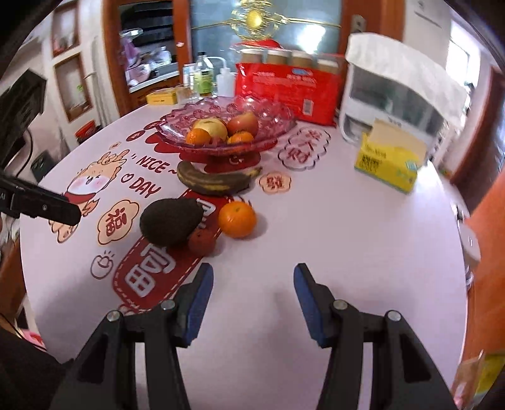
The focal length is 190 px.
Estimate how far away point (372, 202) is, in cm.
28.2
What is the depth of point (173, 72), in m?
1.315
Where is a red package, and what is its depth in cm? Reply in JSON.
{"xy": [284, 88], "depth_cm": 41.3}
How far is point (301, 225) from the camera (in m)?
0.251
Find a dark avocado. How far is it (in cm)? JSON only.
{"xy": [172, 220], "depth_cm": 19.7}
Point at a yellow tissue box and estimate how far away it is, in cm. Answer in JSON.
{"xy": [388, 161], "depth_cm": 28.4}
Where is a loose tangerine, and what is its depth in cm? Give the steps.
Pixel: (237, 219)
Edges: (217, 219), (257, 219)
Apparent size = 257 - 217 = 40 px
Actual size ≈ 4.8 cm
Distance from the camera = focal length · actual size / apparent size = 190 · 4.8 / 40 = 22.8 cm
